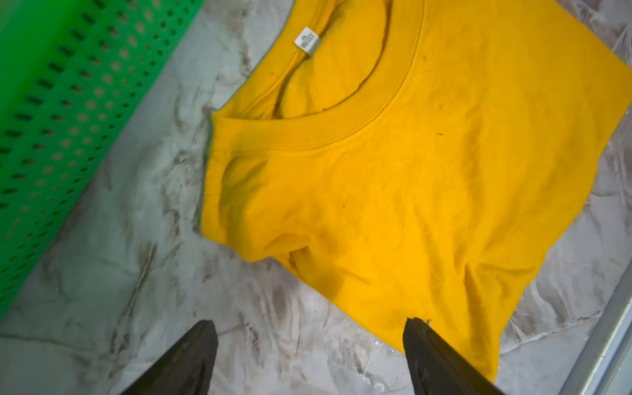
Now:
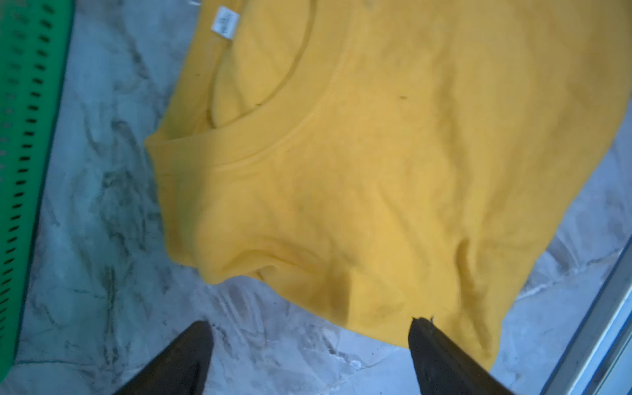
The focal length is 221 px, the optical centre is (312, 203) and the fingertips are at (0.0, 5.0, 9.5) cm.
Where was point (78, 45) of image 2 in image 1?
[194, 35]
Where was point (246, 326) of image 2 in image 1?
[281, 331]
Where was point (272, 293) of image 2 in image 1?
[314, 300]
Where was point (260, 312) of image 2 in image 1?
[299, 319]
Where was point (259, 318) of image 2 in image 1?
[296, 325]
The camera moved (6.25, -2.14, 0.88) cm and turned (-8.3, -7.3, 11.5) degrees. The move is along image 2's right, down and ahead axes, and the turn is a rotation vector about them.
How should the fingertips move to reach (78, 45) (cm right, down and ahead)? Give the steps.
In image 1: (194, 35)
Lens distortion: small
With the camera's turn undone = (194, 35) rotated by (8.3, 7.3, -11.5) degrees = (182, 20)
Shift in x = 182 - 78 = 104 px
Pixels from centre = 182 - 312 = -130 px
Depth = (focal length × move right - pixels from centre × move ahead) / shift = (221 × 6.25 - (-130) × 0.88) / 104 = (1381.25 - (-114.4)) / 104 = 1495.65 / 104 = 14.4 cm
Right of the camera ≈ -15.2 cm
Down from the camera ≈ -9.7 cm
Offset = (right, down, depth) - fingertips = (-15.2, -9.7, 14.4) - (0.0, 5.0, 9.5) = (-15.2, -14.7, 4.9) cm
Between the fingers? no
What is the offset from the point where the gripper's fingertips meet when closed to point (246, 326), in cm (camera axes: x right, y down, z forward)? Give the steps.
In image 1: (281, 331)
Lens distortion: small
With the camera's turn undone = (281, 331) rotated by (8.3, 7.3, -11.5) degrees = (332, 292)
Shift in x = 332 - 246 = 86 px
Pixels from centre = 332 - 312 = 20 px
Depth = (focal length × move right - pixels from centre × move ahead) / shift = (221 × 6.25 - 20 × 0.88) / 86 = (1381.25 - 17.6) / 86 = 1363.65 / 86 = 15.9 cm
Right of the camera ≈ -4.7 cm
Down from the camera ≈ 8.3 cm
Offset = (right, down, depth) - fingertips = (-4.7, 8.3, 15.9) - (0.0, 5.0, 9.5) = (-4.7, 3.3, 6.4) cm
Between the fingers? no
